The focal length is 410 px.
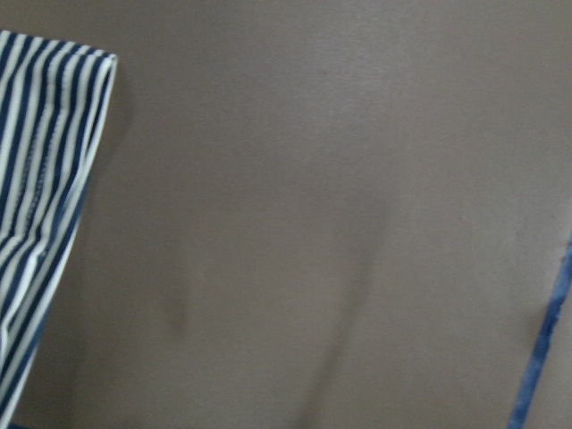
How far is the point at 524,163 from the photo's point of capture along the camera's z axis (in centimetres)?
23.7

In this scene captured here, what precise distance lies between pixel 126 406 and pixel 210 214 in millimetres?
96

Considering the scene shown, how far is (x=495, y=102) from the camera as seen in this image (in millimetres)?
233

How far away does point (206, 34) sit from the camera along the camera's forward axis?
198mm

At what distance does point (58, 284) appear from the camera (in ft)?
0.601

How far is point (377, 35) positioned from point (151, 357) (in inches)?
7.77

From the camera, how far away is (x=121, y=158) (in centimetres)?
19.0

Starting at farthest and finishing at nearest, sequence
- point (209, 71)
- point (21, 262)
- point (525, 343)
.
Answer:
point (525, 343), point (209, 71), point (21, 262)

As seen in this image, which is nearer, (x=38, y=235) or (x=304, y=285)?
(x=38, y=235)

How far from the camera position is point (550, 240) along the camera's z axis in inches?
9.46

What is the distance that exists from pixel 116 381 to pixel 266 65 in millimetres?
165

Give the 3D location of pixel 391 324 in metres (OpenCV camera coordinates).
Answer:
(0.055, 0.059, 0.219)

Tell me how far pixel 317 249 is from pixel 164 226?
7.6 cm

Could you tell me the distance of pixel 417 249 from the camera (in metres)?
0.222

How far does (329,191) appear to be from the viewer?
0.212 meters

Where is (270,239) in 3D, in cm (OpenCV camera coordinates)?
(-0.8, 1.3, 20.5)

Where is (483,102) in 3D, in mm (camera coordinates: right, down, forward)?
(110, -62, 231)

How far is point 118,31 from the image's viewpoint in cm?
19.0

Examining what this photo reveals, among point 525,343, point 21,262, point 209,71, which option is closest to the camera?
point 21,262

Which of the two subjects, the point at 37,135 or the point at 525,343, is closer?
the point at 37,135

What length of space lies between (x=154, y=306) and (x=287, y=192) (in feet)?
0.273

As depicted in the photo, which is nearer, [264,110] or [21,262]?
[21,262]

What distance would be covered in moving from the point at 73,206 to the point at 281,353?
0.120 meters
